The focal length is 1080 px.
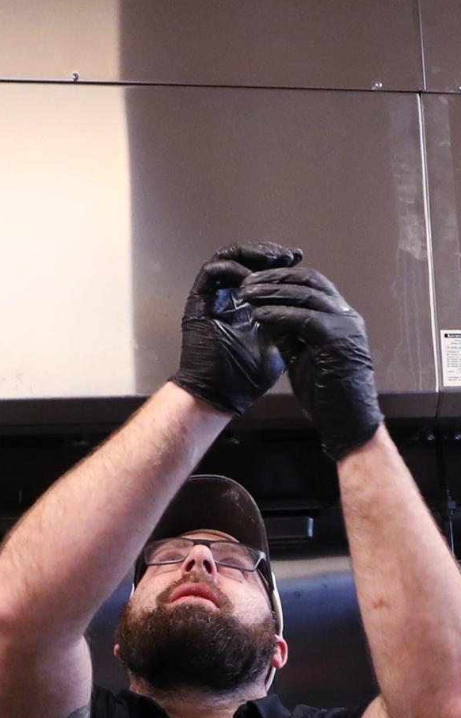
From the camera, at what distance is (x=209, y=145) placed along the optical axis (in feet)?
6.52

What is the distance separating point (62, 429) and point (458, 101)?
980 millimetres

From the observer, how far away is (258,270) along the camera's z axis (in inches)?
48.4

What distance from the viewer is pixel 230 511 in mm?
1591

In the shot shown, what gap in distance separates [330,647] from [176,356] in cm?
72

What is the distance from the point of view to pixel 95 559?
44.0 inches

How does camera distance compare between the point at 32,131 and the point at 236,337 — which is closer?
the point at 236,337

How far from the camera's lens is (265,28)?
6.76 ft

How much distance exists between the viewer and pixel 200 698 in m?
1.34

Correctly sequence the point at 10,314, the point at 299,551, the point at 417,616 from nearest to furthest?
the point at 417,616 < the point at 10,314 < the point at 299,551

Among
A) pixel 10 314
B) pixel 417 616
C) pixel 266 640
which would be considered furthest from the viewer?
pixel 10 314

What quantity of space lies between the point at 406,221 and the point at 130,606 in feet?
3.12

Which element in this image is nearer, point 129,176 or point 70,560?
point 70,560

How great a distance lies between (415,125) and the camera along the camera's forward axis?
205cm

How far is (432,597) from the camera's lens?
1.10 m

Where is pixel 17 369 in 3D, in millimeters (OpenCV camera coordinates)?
(-367, 18, 1851)

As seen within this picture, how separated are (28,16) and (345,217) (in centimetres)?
70

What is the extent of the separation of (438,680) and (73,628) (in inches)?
15.3

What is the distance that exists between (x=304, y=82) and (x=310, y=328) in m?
1.05

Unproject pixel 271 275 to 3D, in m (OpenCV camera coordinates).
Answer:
(0.04, -0.09, 1.16)

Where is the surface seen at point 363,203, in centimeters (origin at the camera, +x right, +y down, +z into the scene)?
(25, -29, 201)

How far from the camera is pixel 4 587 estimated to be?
1140 millimetres

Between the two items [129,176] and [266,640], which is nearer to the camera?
[266,640]
